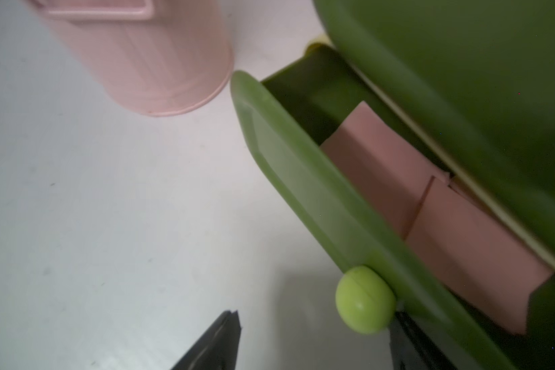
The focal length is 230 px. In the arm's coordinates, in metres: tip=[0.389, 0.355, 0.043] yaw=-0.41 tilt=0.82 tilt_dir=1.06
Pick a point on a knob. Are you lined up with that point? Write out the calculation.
Knob: at (364, 300)
Where the gripper would land if lowered vertically: (304, 314)
Error right in the picture ≈ 0.018 m
Error up in the picture ≈ 0.010 m
Picture right, in the arm's axes = (cos(yaw), sin(yaw)) = (cos(-0.41), sin(-0.41)) = (0.917, -0.399)
Picture up, in the arm's axes = (-sin(yaw), cos(yaw)) = (0.399, 0.917)
Move = error right × picture right + error up × picture up = 0.018 × (0.917, -0.399) + 0.010 × (0.399, 0.917) = (0.020, 0.002) m
Goal = tip + move = (0.389, 0.355) + (0.020, 0.002) = (0.409, 0.357) m
Distance to move = √(0.020² + 0.002²) = 0.02010 m
Lined up (within 0.02 m)? 0.02010 ≥ 0.02, so no
